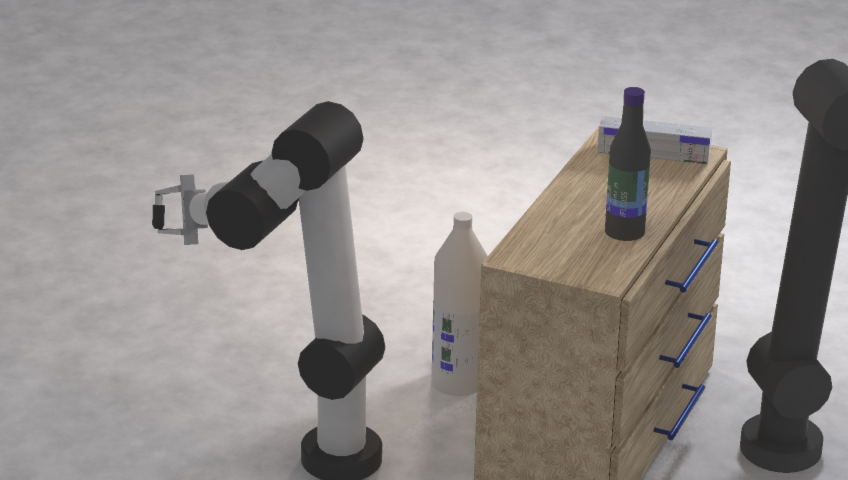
Prompt: How far does the camera sit from the bottle @ (457, 309), in metres? Number only.
Response: 3.84

Prompt: What distance is the surface at (205, 51) from the camera at, in metres? Number only.
Response: 5.07

Prompt: Distance of the surface at (791, 469) from the lens, in metres? Number only.
Response: 3.74

Prompt: nearer the camera? the surface at (265, 69) or the surface at (488, 437)
Response: surface at (488, 437)

Prompt: How far away does the box @ (664, 140) sit from the point where this was shot, in metres? Number only.
Response: 3.77

Prompt: Could you work out the distance between the bottle @ (457, 309) and the plug @ (158, 213), in metres? Number only.
Response: 0.51

Prompt: How far does the camera sit from the plug @ (158, 213), in metres? Number only.
Response: 3.69

